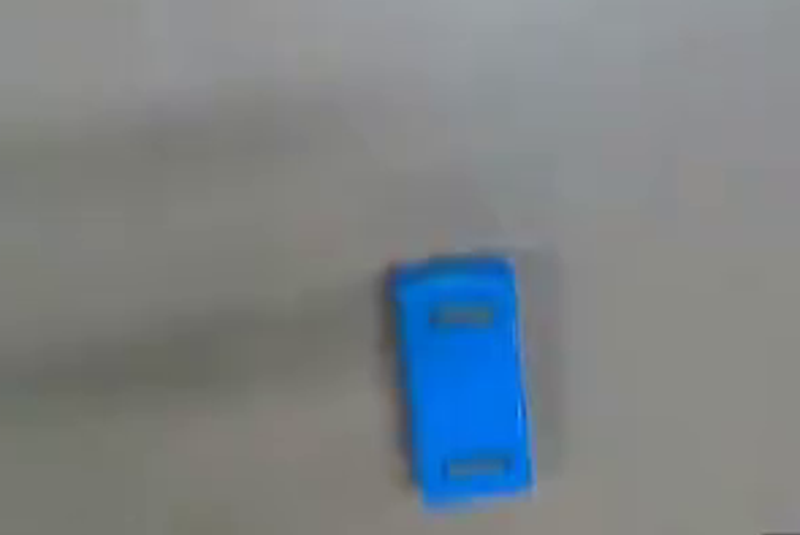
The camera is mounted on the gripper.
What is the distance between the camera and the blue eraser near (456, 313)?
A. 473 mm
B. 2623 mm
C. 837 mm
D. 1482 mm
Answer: A. 473 mm
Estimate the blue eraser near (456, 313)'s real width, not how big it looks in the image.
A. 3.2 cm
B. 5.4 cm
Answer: B. 5.4 cm
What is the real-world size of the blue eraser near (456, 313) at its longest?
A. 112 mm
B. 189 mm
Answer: A. 112 mm
